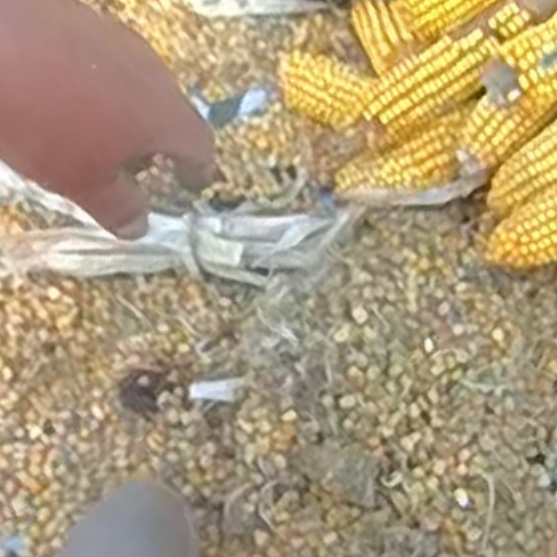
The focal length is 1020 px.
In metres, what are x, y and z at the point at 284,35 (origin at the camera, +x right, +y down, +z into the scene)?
(0.008, -0.203, 0.904)

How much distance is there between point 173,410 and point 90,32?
40.4 cm

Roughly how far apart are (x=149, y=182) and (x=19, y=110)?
0.505 m

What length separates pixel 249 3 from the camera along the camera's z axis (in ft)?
3.011

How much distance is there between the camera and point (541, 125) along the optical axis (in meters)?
0.704

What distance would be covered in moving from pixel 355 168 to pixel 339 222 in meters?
0.105

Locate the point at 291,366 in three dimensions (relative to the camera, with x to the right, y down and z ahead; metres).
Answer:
(0.009, 0.059, 0.684)

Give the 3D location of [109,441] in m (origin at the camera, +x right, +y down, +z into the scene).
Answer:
(-0.120, 0.117, 0.739)

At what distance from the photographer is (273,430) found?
67.3 centimetres

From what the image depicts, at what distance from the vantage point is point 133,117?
0.381 meters

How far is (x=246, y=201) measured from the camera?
85.8 centimetres

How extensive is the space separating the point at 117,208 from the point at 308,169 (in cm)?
45.6

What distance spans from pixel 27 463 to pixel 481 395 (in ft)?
1.065

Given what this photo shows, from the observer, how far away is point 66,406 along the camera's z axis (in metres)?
0.760

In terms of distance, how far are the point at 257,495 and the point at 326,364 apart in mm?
97

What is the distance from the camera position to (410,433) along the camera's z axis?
2.191 feet

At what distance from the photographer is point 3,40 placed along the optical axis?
1.115 ft

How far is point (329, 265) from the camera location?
2.418ft
